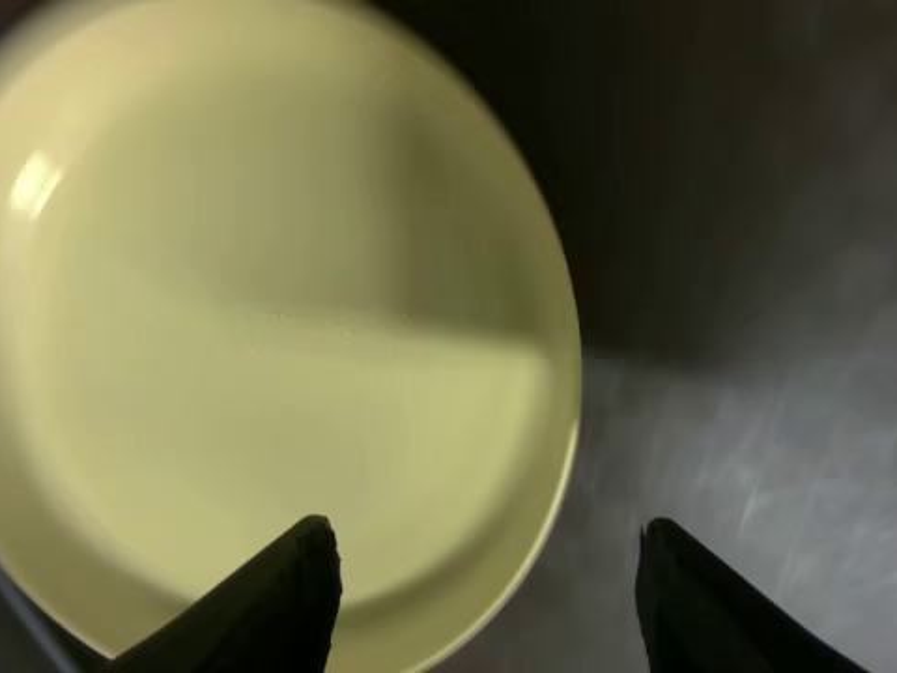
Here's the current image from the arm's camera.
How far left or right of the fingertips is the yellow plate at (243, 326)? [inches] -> 2.8 inches to the left
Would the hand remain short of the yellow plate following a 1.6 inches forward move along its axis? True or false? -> True
